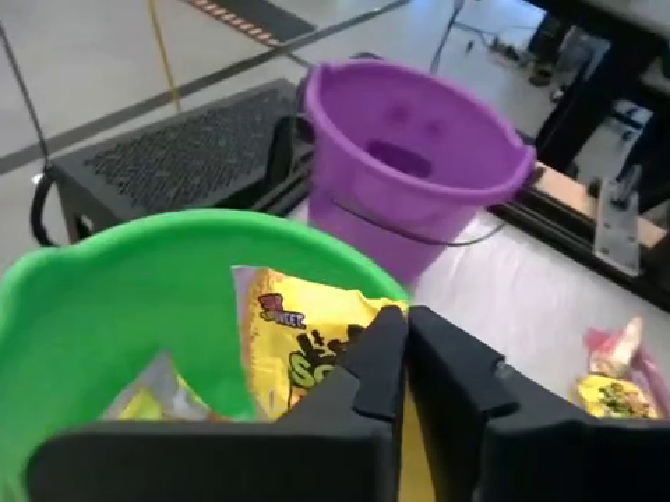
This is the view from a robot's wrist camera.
pixel (103, 371) depth (from camera): 8 inches
pixel (36, 64) depth: 78 inches
pixel (457, 431) depth value: 3 inches
